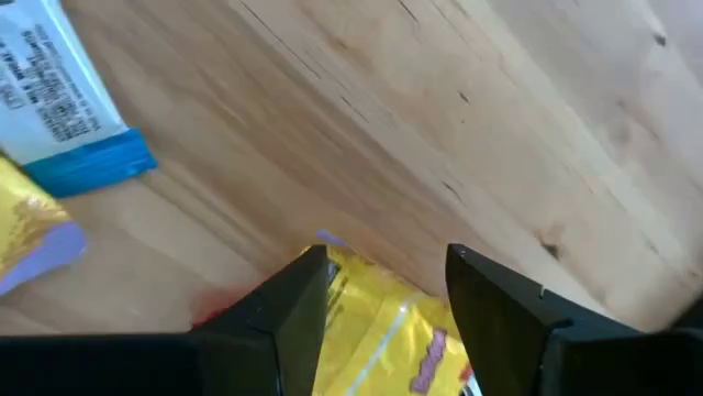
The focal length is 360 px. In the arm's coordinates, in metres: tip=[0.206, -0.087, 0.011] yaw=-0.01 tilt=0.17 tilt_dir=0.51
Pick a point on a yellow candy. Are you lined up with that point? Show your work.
Yellow candy: pixel (378, 329)
Where the gripper would land: (377, 230)
Gap right in the picture ≈ -0.001 m
Gap up in the picture ≈ -0.036 m
Picture right, in the arm's axes = (cos(yaw), sin(yaw)) = (cos(-0.01), sin(-0.01)) = (1.000, -0.010)
Picture up, in the arm's axes = (-sin(yaw), cos(yaw)) = (0.010, 1.000)
Move = gap right × picture right + gap up × picture up = -0.001 × (1.000, -0.010) + (-0.036) × (0.010, 1.000) = (-0.001, -0.036) m
Goal = tip + move = (0.206, -0.087) + (-0.001, -0.036) = (0.205, -0.123) m
Distance to move = √((-0.001)² + (-0.036)²) = 0.036 m
Lined up (within 0.02 m)? 0.036 ≥ 0.02, so no
